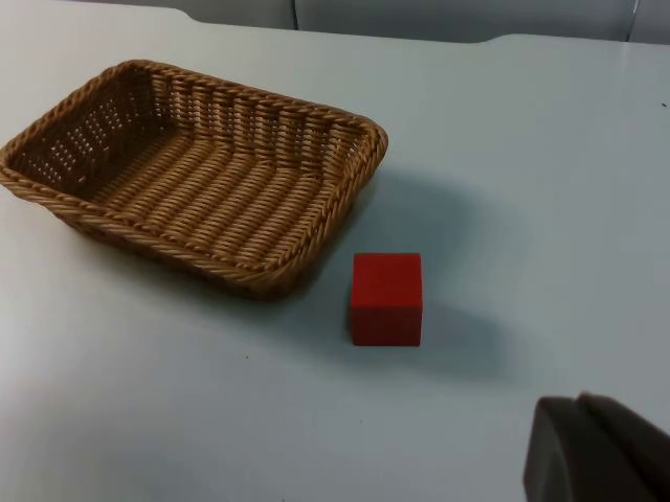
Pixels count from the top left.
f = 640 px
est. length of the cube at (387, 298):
67mm
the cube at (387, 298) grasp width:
48mm
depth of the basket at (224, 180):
599mm
